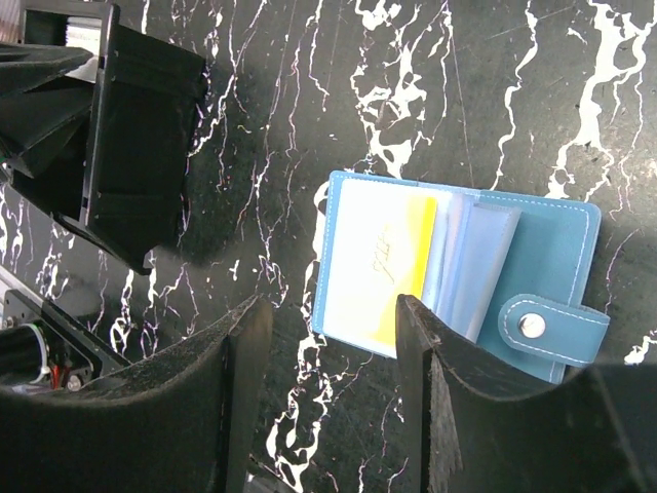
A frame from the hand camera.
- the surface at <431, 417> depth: 3.2 in
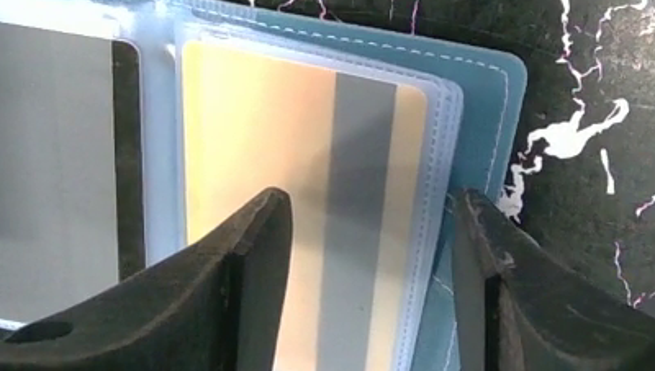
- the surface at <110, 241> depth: 7.5 in
